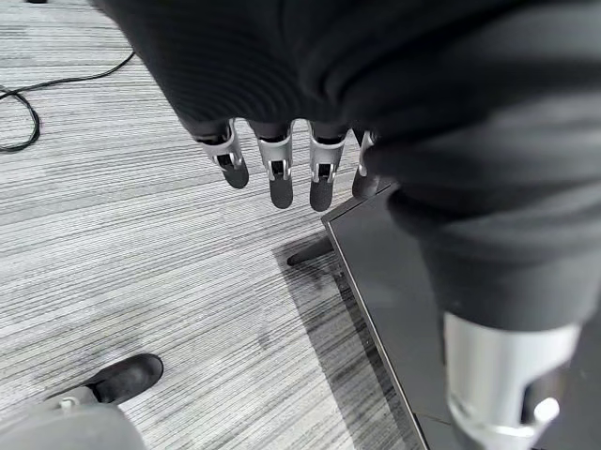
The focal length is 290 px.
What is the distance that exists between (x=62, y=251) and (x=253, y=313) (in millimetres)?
369

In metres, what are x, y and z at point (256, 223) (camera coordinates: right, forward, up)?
(-0.123, 0.716, 0.047)

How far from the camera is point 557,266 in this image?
0.062m

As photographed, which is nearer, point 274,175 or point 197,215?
point 274,175

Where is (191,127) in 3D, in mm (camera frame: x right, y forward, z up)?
(-41, 104, 41)

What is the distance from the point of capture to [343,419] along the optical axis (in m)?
0.699

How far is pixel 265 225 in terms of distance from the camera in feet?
2.377

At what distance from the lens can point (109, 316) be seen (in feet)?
1.742

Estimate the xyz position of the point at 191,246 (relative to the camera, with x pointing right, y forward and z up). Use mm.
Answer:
(-248, 628, -7)

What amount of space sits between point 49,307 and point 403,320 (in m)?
0.587

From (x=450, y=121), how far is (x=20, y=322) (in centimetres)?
66.0

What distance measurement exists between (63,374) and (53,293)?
0.135 meters

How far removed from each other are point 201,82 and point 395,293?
438 mm

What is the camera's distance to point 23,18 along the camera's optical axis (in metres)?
0.576

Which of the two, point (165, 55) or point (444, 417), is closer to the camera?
point (165, 55)

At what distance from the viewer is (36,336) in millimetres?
476

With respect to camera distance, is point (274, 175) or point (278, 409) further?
point (278, 409)

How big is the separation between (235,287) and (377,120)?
0.625 meters

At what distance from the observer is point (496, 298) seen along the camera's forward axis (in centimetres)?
7.0

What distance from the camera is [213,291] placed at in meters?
0.627

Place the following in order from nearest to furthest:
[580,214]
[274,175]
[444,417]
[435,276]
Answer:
[580,214]
[435,276]
[274,175]
[444,417]

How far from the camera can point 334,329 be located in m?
0.749

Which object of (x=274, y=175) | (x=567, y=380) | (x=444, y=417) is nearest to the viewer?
(x=274, y=175)
